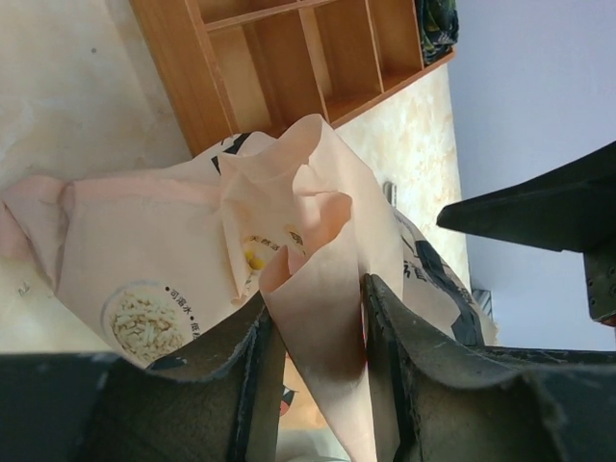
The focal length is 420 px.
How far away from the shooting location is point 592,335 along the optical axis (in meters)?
0.717

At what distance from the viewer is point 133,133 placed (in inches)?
9.82

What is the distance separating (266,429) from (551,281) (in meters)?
0.763

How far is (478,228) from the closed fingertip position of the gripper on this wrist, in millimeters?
101

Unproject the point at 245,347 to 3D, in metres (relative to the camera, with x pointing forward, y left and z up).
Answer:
(0.082, 0.012, -0.023)

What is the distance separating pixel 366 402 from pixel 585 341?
2.557ft

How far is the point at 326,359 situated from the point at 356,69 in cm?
30.2

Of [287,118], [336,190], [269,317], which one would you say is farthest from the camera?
[287,118]

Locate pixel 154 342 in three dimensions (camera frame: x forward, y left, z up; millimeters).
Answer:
(203, 74, -54)

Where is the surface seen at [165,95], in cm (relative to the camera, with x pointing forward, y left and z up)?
(26.2, 8.9, 8.5)

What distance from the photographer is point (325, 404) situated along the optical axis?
127mm

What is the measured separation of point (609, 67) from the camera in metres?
0.515

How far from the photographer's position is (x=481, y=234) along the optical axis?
0.695 feet

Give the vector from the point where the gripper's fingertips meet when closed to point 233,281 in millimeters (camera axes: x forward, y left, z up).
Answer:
(51, 42, -5)

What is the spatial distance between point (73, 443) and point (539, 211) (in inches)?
7.89

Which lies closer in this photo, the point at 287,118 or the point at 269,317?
the point at 269,317

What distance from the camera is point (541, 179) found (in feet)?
0.596

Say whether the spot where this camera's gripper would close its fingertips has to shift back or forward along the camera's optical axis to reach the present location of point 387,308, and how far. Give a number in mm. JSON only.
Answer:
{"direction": "back", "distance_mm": 41}

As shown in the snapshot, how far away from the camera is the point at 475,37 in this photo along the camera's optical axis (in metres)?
0.593

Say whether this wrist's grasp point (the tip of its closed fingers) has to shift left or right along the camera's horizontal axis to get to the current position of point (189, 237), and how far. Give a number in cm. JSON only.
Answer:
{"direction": "left", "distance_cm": 6.4}

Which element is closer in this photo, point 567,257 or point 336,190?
point 336,190

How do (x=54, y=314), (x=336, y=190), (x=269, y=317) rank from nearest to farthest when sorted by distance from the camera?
(x=269, y=317) < (x=336, y=190) < (x=54, y=314)

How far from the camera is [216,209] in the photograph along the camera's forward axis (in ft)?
0.677

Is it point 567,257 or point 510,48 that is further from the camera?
point 567,257

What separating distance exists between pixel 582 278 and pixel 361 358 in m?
0.706

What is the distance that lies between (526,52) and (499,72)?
45 mm

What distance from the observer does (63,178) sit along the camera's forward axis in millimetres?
224
